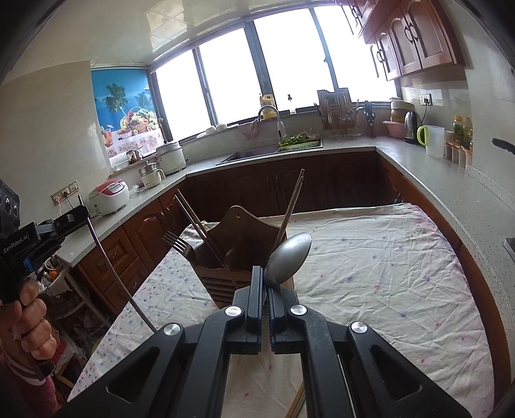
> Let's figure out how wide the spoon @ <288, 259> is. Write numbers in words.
Sixteen millimetres.
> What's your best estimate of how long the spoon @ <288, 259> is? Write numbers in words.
Thirty-six millimetres.
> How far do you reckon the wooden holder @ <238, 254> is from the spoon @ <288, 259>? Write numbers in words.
Two hundred nine millimetres.
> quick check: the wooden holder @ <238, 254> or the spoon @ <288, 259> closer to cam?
The spoon.
